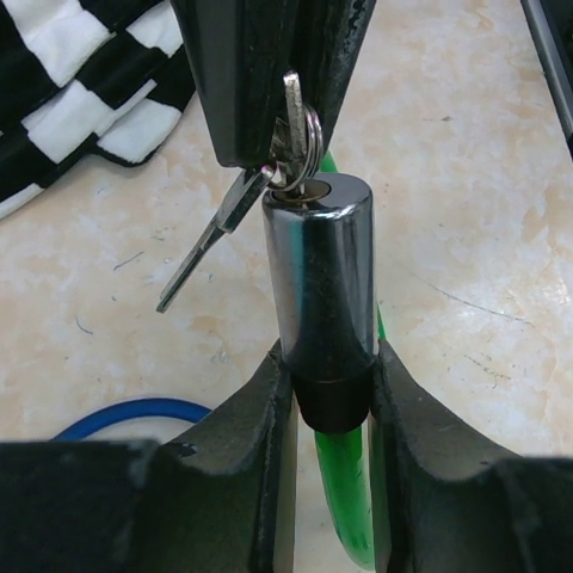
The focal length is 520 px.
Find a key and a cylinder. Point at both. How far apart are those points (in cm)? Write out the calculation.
Key: pixel (251, 182), depth ≈ 9.7 cm
Cylinder: pixel (318, 223), depth ≈ 8.9 cm
Offset in the image plane ≈ 1.6 cm
Depth offset = 9.7 − 8.9 = 0.8 cm
Distance = √(offset in the image plane² + depth offset²) = √(1.6² + 0.8²) = 1.8 cm
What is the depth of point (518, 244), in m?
0.360
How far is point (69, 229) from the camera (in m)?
0.380
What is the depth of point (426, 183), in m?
0.380
